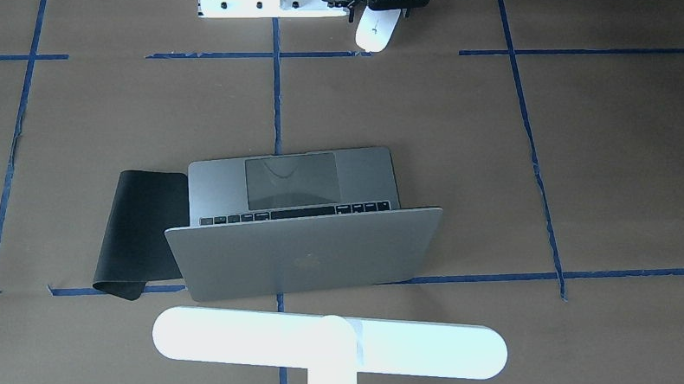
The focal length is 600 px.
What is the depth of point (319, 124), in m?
0.945
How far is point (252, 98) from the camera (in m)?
0.962
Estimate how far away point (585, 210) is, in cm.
90.8
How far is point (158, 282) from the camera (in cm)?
82.7
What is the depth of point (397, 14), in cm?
103.1
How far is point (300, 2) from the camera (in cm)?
102.1
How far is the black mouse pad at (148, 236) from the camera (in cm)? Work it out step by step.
Edges: (132, 301), (164, 170)
Physical span ≈ 19.8 cm
Span in pixels = √((164 − 132)² + (301 − 170)²) = 135 px
Depth = focal length × physical span ÷ span in pixels = 600 × 19.8 ÷ 135 = 88.0 cm
